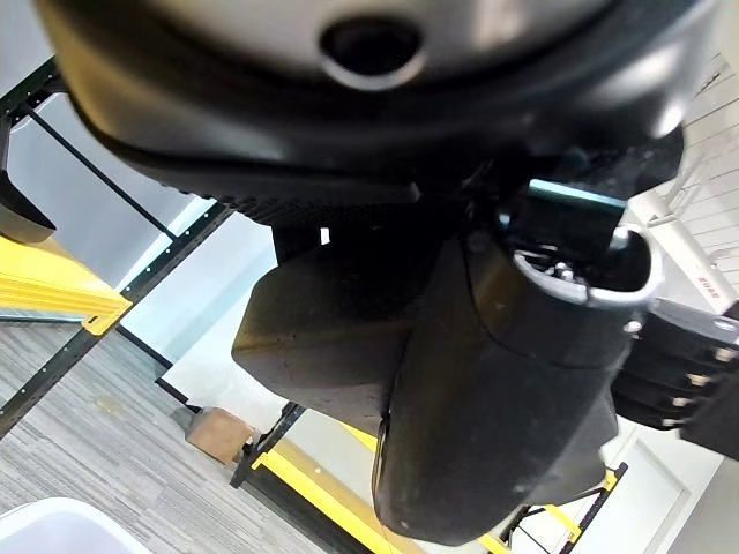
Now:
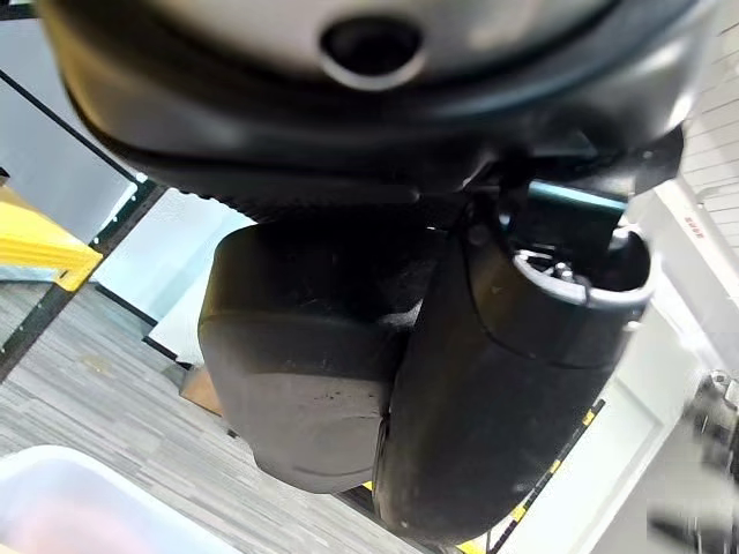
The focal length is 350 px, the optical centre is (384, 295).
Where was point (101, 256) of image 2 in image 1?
[130, 304]
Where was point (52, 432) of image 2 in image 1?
[56, 474]
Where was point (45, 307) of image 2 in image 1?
[70, 350]
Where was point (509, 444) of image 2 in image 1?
on the gripper
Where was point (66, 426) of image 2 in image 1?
[72, 469]
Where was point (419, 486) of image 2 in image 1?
on the gripper
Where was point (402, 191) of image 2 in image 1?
on the gripper
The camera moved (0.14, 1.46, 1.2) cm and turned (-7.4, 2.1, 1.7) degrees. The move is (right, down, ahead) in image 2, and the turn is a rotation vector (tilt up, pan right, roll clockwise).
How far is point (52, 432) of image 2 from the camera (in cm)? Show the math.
In image 1: (56, 474)
Lens distortion: small
With the camera's turn undone = (56, 474) rotated by (7.4, -2.1, -1.7) degrees = (56, 435)
Shift in x = 56 - 52 = 4 px, too small to triangulate
Estimated depth ≈ 95.4 cm
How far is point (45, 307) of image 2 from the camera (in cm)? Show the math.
In image 1: (70, 350)
Lens distortion: small
With the camera's turn undone = (70, 350) rotated by (7.4, -2.1, -1.7) degrees = (52, 315)
Shift in y = 315 - 307 = 8 px, too small to triangulate
Estimated depth ≈ 71.9 cm
